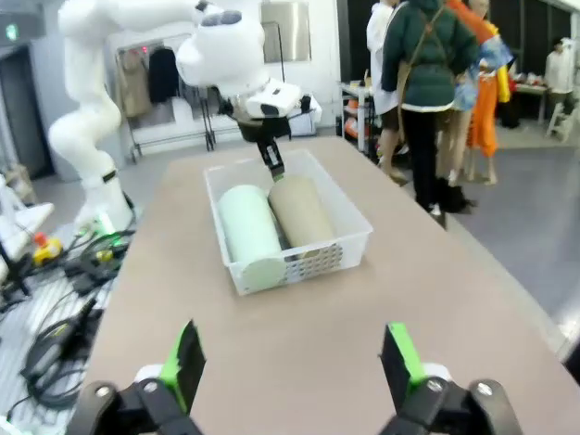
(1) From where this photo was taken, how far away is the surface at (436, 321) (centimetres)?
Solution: Close to 39.0 centimetres.
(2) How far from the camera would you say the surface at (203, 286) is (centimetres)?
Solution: Looks like 49.8 centimetres.
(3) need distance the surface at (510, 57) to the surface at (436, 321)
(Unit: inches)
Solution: The distance is about 79.4 inches.
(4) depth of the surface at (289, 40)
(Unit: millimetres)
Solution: Roughly 3608 millimetres from the viewpoint.
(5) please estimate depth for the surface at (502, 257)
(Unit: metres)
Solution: Maybe 1.730 metres.
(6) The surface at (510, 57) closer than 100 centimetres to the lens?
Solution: No
